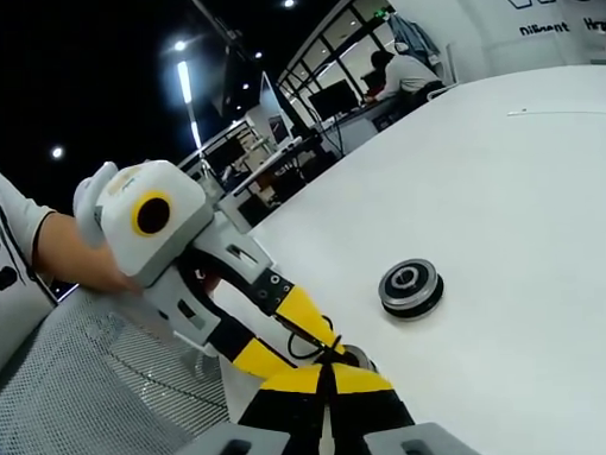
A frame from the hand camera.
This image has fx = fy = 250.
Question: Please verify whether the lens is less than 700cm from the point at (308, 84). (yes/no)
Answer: Yes

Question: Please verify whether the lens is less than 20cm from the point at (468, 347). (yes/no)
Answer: Yes

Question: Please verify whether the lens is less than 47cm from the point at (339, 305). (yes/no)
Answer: Yes

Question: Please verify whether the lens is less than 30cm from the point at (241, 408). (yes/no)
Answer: Yes

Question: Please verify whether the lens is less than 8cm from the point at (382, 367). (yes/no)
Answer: No

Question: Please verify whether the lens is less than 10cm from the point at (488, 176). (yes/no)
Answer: No

